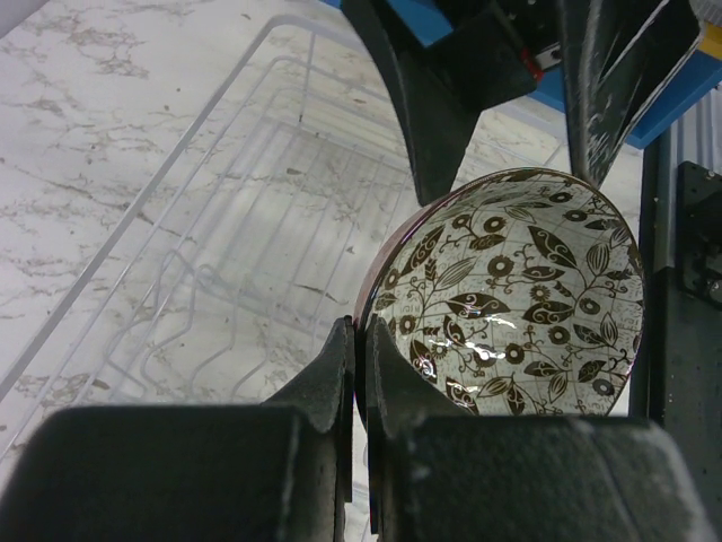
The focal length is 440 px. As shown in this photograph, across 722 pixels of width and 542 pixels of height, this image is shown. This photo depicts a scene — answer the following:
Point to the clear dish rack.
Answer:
(214, 226)

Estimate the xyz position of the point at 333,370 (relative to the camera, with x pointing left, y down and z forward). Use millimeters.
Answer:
(7, 21, 96)

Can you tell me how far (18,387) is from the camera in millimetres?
314

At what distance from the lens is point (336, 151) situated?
0.462 metres

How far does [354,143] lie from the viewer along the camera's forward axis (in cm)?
47.2

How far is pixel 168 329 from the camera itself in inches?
13.90

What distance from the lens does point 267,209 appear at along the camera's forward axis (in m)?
0.417

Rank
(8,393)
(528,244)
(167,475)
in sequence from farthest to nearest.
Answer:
(8,393) → (528,244) → (167,475)

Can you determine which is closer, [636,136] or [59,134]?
[59,134]

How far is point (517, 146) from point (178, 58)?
394mm

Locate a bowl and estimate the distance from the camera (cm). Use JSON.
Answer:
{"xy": [521, 293], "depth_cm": 19.3}

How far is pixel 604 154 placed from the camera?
16.4cm

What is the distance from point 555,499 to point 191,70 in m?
0.533

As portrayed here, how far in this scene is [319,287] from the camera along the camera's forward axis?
395 mm

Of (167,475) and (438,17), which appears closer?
(167,475)

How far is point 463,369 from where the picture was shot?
199 mm

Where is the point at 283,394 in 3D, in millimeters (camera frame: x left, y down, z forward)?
(16, 23, 85)

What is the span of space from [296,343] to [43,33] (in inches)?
16.30

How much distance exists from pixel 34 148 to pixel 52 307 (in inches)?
6.18
